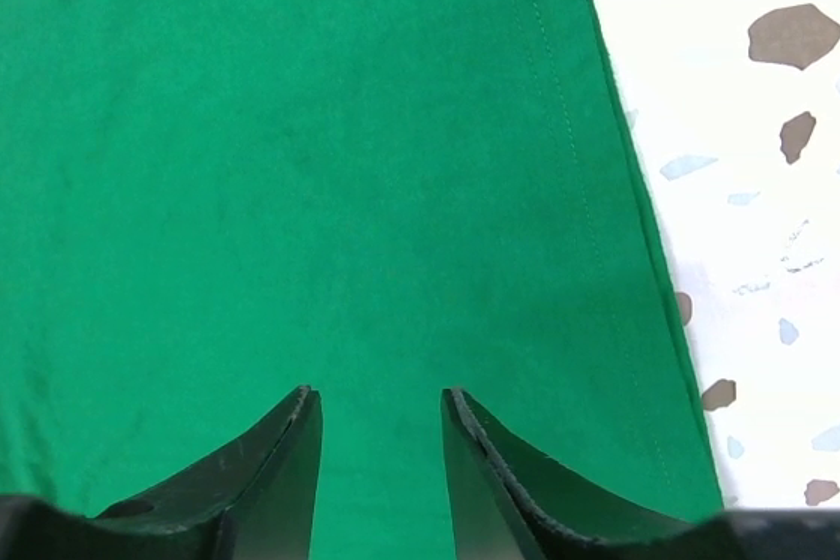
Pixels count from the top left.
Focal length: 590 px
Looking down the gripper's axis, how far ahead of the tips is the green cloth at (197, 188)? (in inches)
4.8

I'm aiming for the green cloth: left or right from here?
left

